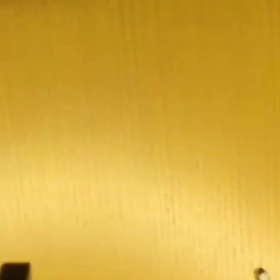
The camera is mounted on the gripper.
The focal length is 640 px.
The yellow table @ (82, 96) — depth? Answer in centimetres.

approx. 42.9 cm

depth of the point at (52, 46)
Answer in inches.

approx. 16.5 in

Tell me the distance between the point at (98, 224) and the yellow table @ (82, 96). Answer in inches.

approx. 3.5 in

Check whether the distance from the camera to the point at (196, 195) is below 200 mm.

no

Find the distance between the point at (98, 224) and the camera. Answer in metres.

approx. 0.445 m

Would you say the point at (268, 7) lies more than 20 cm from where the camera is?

yes

